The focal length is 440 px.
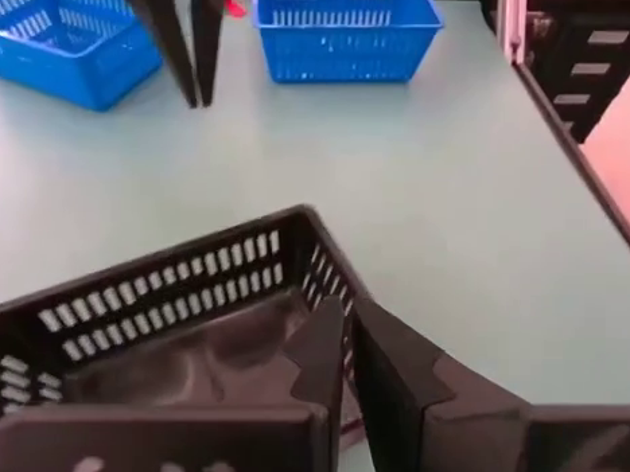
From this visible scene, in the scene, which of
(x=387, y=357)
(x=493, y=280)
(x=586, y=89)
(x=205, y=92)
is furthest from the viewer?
(x=586, y=89)

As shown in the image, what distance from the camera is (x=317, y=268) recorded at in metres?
0.224

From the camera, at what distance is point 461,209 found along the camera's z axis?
31.1cm

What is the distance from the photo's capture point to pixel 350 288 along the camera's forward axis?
19.7cm

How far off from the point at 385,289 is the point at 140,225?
162 millimetres

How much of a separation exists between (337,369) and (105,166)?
0.299 meters

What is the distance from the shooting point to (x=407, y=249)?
286 millimetres

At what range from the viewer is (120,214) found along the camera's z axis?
0.940 ft

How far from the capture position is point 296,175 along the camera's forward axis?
32.2 cm

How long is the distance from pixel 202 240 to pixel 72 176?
16.1cm

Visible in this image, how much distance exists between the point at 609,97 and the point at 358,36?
43.7 centimetres

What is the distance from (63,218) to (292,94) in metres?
0.209

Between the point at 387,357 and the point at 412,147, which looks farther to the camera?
the point at 412,147

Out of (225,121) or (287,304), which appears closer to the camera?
(287,304)

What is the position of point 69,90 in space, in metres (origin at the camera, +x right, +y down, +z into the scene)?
(-0.195, -0.115, 0.341)

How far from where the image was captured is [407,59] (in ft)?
1.252

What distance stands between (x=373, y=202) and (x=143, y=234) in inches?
6.16

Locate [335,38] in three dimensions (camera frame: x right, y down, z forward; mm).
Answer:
(17, -163, 359)

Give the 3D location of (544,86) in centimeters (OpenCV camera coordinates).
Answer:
(30.5, -19.9, 58.2)

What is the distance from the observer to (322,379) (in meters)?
0.064

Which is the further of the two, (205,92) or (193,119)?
(193,119)

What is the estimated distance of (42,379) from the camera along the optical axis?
0.650 ft

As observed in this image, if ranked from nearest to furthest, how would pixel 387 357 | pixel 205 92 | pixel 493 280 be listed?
pixel 387 357 → pixel 205 92 → pixel 493 280
